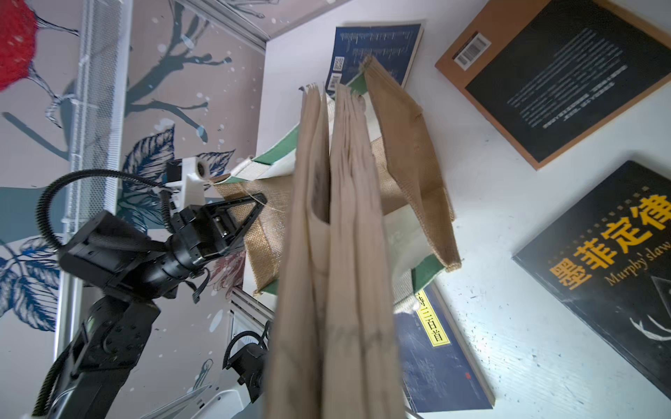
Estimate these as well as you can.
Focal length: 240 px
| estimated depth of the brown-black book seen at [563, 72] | 0.277 m |
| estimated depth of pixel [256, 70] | 0.742 m |
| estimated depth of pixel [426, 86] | 0.395 m |
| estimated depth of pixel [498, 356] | 0.322 m |
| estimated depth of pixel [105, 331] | 0.284 m |
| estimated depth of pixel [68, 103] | 0.461 m |
